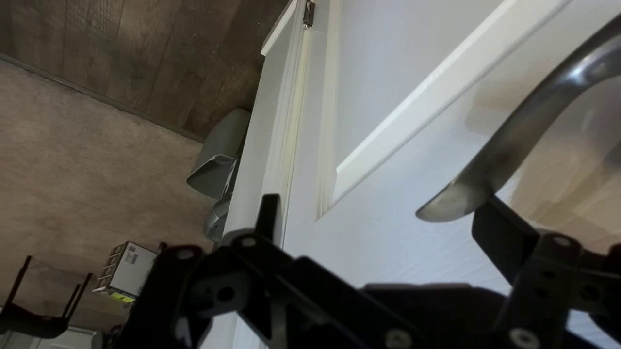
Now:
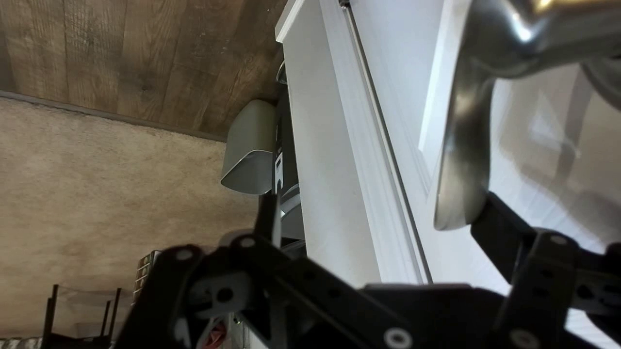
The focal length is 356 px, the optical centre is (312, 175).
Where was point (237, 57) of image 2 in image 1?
[225, 63]
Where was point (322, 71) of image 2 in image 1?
[277, 82]
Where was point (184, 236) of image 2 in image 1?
[159, 233]
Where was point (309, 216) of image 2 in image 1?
[228, 222]
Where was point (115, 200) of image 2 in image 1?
[95, 182]
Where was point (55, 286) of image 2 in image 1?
[28, 257]
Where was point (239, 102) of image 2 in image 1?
[224, 107]
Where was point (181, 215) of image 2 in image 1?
[158, 210]
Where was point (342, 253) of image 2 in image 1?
hidden
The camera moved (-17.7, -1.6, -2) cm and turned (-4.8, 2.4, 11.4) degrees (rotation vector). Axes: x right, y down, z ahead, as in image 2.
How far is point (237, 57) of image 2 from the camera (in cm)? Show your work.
Same point in image 1: (225, 63)
Lens distortion: small
With the camera's turn undone = (225, 63) rotated by (4.8, -2.4, -11.4) degrees = (182, 50)
Shift in x = 182 - 237 = -55 px
Pixels from centre = 182 - 312 = -130 px
Depth = (focal length * move right - pixels from centre * move ahead) / shift = (356 * (-17.7) - (-130) * (-2)) / (-55) = (-6301.2 - 260) / (-55) = -6561.2 / (-55) = 119.3 cm
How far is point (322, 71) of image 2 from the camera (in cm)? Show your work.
Same point in image 1: (277, 82)
Lens distortion: small
With the camera's turn undone = (277, 82) rotated by (4.8, -2.4, -11.4) degrees = (240, 60)
Shift in x = 240 - 322 = -82 px
Pixels from centre = 240 - 312 = -72 px
Depth = (focal length * move right - pixels from centre * move ahead) / shift = (356 * (-17.7) - (-72) * (-2)) / (-82) = (-6301.2 - 144) / (-82) = -6445.2 / (-82) = 78.6 cm
